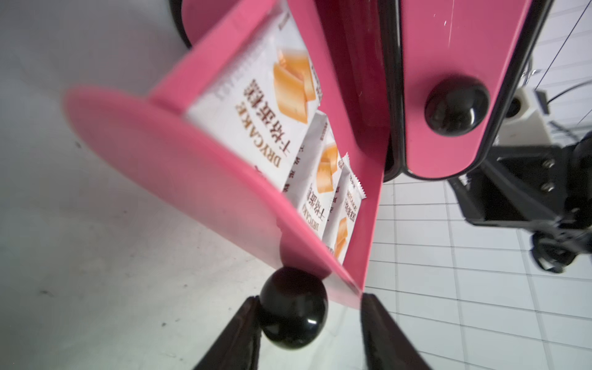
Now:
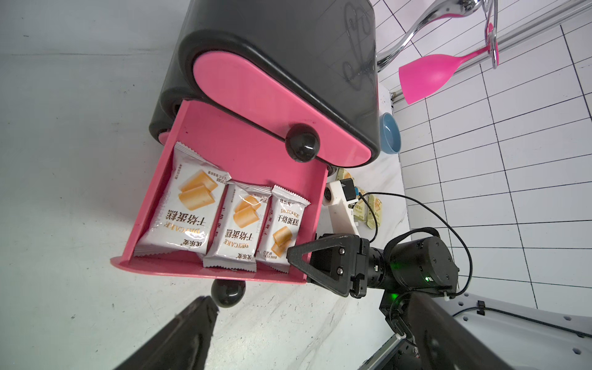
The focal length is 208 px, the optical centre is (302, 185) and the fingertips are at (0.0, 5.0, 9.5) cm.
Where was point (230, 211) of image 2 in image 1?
[317, 153]
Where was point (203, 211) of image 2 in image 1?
[291, 129]
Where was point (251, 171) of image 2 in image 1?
[330, 117]
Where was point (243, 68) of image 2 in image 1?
out of view
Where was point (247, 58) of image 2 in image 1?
out of view
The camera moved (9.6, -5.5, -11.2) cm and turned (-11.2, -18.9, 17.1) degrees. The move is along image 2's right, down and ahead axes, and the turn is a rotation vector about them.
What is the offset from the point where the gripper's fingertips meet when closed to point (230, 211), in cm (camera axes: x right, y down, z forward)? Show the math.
Match in image 1: (317, 153)
Lens distortion: small
Corrected for the turn = (317, 153) rotated by (11.2, 18.9, -17.1) degrees = (374, 91)
Disparity in x = 374 − 230 = 144 px
Pixels from centre = 374 − 302 = 72 px
Depth = (focal length × move right − pixels from centre × move ahead) ÷ disparity = (208 × 9.6 − 72 × (-11.2)) ÷ 144 = (1996.8 − (-806.4)) ÷ 144 = 2803.2 ÷ 144 = 19.5 cm
Right of the camera = (x − centre x) × depth ÷ focal length = (230 − 302) × 19.5 ÷ 208 = -6.8 cm
Down from the camera = (y − centre y) × depth ÷ focal length = (211 − 185) × 19.5 ÷ 208 = 2.4 cm
Offset = (right, down, depth) − fingertips = (-6.8, 2.4, 19.5) − (0.0, 5.0, 9.5) = (-6.8, -2.6, 10.0) cm
Would the fingertips close on that exact spot? no
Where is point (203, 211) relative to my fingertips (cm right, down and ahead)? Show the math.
Match in image 1: (291, 129)
Lens distortion: small
Corrected for the turn = (291, 129) rotated by (11.2, 18.9, -17.1) degrees = (337, 76)
Disparity in y = 76 − 211 = -135 px
Pixels from centre = 76 − 185 = -109 px
Depth = (focal length × move down − pixels from centre × move ahead) ÷ disparity = (208 × (-5.5) − (-109) × (-11.2)) ÷ (-135) = (-1144 − 1220.8) ÷ (-135) = -2364.8 ÷ (-135) = 17.5 cm
Right of the camera = (x − centre x) × depth ÷ focal length = (203 − 302) × 17.5 ÷ 208 = -8.3 cm
Down from the camera = (y − centre y) × depth ÷ focal length = (211 − 185) × 17.5 ÷ 208 = 2.2 cm
Offset = (right, down, depth) − fingertips = (-8.3, 2.2, 17.5) − (0.0, 5.0, 9.5) = (-8.3, -2.8, 8.0) cm
Would the fingertips close on that exact spot? no
